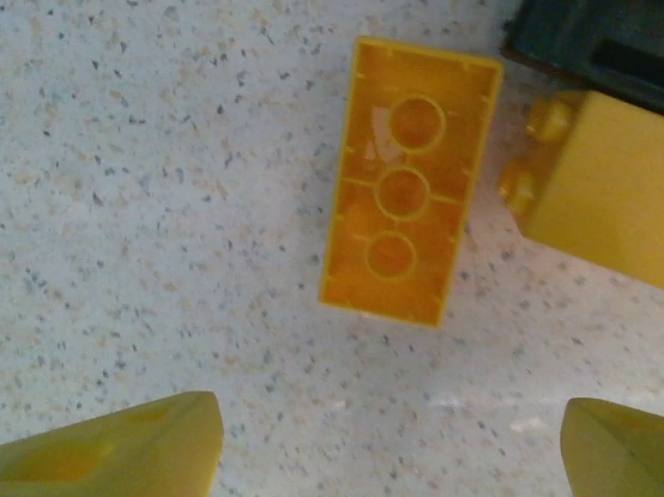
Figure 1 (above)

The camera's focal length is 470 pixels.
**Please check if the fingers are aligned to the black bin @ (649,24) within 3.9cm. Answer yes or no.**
No

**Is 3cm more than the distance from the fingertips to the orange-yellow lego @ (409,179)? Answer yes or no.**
No

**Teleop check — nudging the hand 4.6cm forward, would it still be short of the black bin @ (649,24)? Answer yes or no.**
No

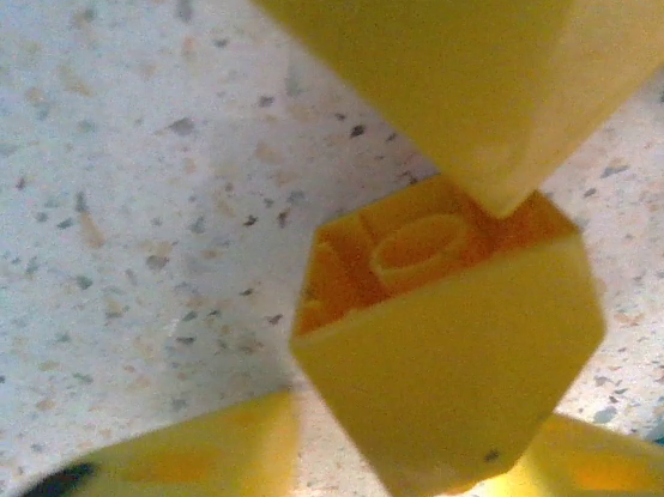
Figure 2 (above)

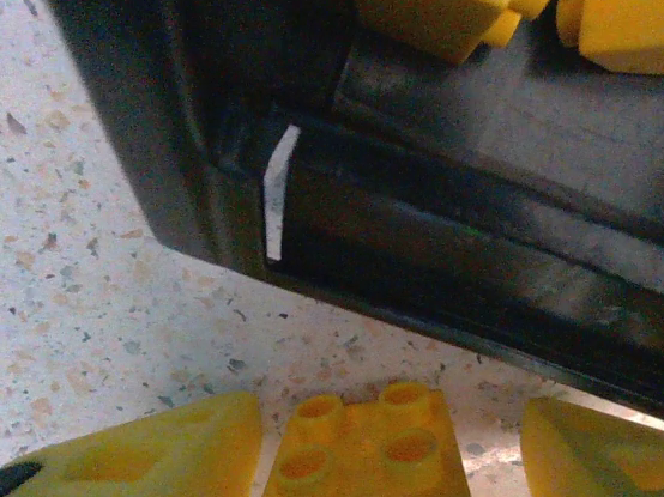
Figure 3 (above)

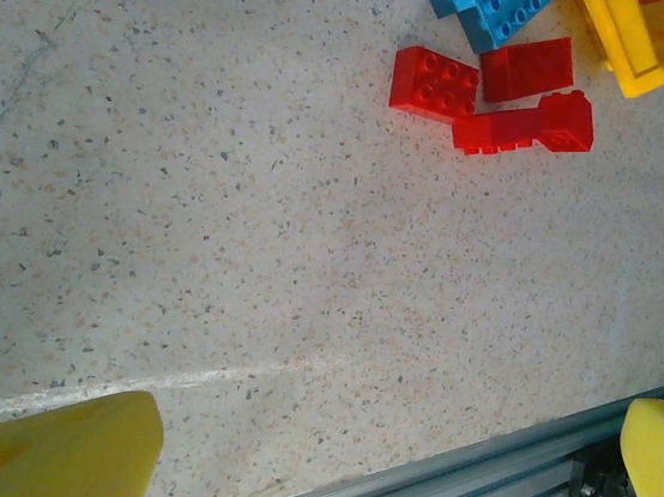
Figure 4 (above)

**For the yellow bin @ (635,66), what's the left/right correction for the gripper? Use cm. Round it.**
18 right

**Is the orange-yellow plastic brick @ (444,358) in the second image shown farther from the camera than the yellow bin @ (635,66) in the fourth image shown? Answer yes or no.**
No

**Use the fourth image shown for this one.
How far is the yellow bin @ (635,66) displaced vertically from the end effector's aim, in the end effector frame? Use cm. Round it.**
4 up

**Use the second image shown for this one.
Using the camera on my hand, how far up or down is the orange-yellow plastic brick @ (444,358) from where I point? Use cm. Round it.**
4 up

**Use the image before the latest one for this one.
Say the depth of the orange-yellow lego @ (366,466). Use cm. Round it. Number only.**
7

